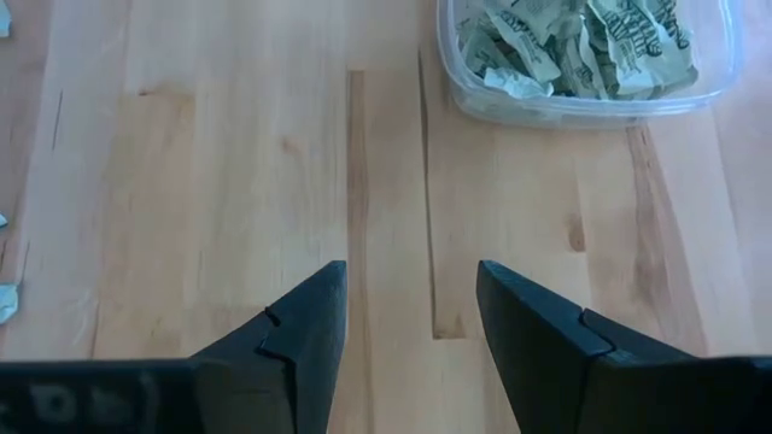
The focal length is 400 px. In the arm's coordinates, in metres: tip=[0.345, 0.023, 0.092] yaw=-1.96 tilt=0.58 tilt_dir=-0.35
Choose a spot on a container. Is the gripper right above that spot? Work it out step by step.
Container: at (708, 17)
Spot straight below the gripper: (409, 291)
Offset right in the picture: about 0.189 m
Offset up in the picture: about 0.167 m
Picture right, in the arm's axes = (cos(yaw), sin(yaw)) = (cos(-1.96), sin(-1.96)) = (-0.379, -0.925)
Picture up, in the arm's axes = (-sin(yaw), cos(yaw)) = (0.925, -0.379)
Move = offset right * picture right + offset up * picture up = 0.189 * (-0.379, -0.925) + 0.167 * (0.925, -0.379) = (0.083, -0.238) m
New position = tip + move = (0.345, 0.023) + (0.083, -0.238) = (0.428, -0.215) m
Distance to move = sqrt(0.083^2 + (-0.238)^2) = 0.252 m
Lined up (within 0.02 m)? 0.252 >= 0.02, so no
